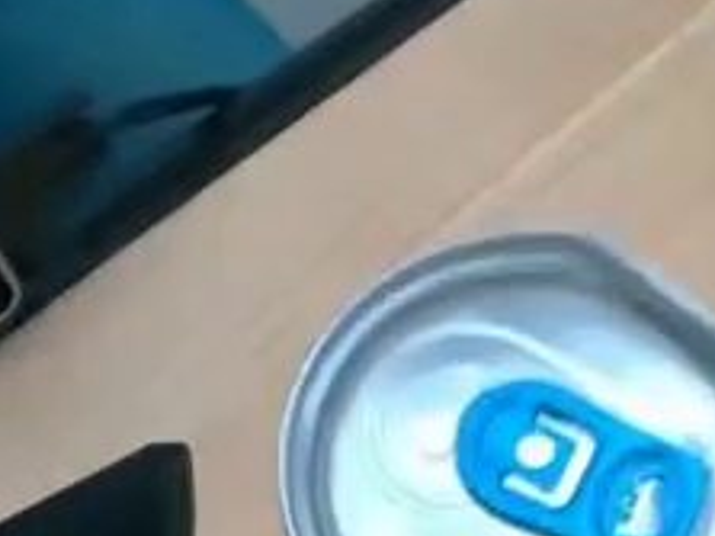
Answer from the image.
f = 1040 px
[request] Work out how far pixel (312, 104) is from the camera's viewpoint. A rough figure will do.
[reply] around 12 inches
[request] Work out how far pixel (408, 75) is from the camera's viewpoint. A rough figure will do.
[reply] around 12 inches
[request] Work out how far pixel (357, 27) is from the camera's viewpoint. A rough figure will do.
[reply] around 13 inches
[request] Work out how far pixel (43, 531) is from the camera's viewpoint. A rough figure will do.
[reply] around 3 inches
